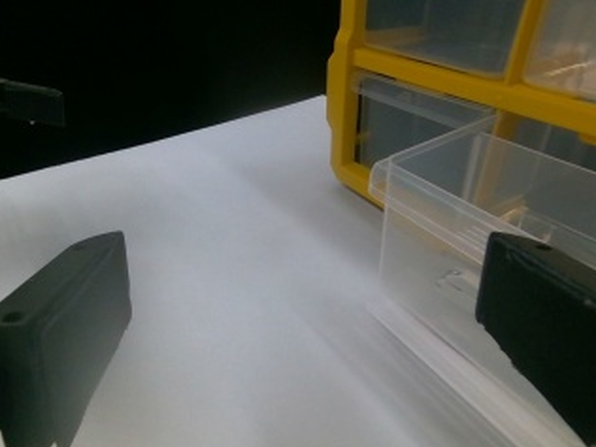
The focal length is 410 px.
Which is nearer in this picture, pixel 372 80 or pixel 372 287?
pixel 372 287

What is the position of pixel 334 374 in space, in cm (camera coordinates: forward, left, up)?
(21.9, -1.9, -8.0)

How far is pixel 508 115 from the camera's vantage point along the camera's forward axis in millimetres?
231

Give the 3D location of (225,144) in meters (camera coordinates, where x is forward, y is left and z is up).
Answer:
(0.458, 0.082, 0.089)

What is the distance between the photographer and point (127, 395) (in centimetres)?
20.6

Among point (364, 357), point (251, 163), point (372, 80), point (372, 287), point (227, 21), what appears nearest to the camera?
point (364, 357)

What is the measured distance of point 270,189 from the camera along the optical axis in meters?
0.374

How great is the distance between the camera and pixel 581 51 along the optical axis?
20.1 cm

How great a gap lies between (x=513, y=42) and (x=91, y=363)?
9.46 inches

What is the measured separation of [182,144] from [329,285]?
27.5 centimetres

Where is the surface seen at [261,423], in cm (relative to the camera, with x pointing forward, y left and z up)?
(19.7, 1.8, -9.7)

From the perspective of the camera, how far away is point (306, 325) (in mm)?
246

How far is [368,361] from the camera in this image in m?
0.226

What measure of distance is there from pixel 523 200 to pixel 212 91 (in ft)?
1.913

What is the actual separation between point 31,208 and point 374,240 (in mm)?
301

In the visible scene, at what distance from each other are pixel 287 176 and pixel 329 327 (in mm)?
185

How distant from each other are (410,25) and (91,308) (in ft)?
0.886

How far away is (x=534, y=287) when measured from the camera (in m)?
0.082

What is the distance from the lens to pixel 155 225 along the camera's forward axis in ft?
1.081

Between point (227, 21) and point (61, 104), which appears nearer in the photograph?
point (61, 104)

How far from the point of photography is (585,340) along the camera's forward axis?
71mm

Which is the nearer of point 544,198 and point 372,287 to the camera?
point 544,198

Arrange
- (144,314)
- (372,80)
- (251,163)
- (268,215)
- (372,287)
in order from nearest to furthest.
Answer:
(144,314) < (372,287) < (372,80) < (268,215) < (251,163)
